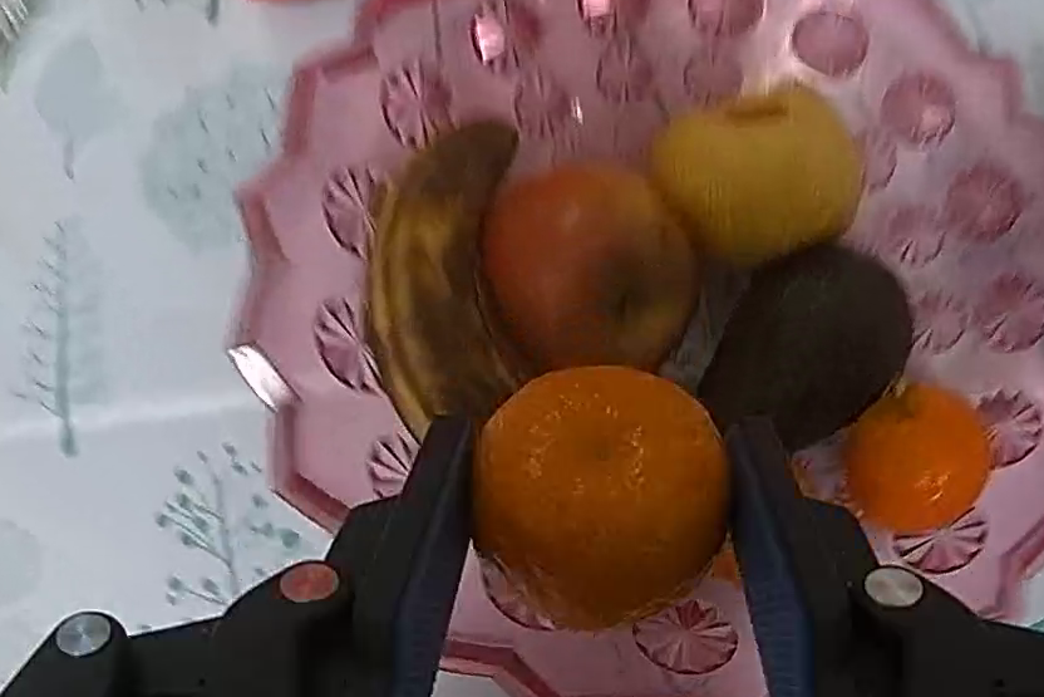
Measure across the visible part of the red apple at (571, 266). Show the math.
Physical span ≈ 6.2 cm
Opposite edges: (485, 267), (700, 265)
Apparent span = sqrt((700 - 485)^2 + (267 - 265)^2) = 215 px
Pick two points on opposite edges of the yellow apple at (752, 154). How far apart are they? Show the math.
Physical span ≈ 5.4 cm
Opposite edges: (733, 97), (787, 254)
Apparent span = sqrt((787 - 733)^2 + (254 - 97)^2) = 166 px
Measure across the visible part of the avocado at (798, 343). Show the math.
Physical span ≈ 5.4 cm
Opposite edges: (730, 311), (889, 387)
Apparent span = sqrt((889 - 730)^2 + (387 - 311)^2) = 176 px
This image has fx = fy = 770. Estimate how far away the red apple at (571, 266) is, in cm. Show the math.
Depth = focal length * physical span / apparent span = 770 * 6.2 / 215 = 22.2 cm
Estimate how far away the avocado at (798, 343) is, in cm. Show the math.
Depth = focal length * physical span / apparent span = 770 * 5.4 / 176 = 23.6 cm
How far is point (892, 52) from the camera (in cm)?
27.4
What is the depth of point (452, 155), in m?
0.229
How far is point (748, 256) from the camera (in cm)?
23.5
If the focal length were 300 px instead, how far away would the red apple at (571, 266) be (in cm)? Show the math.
Depth = focal length * physical span / apparent span = 300 * 6.2 / 215 = 8.7 cm
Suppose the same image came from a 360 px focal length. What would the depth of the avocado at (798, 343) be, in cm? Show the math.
Depth = focal length * physical span / apparent span = 360 * 5.4 / 176 = 11.0 cm
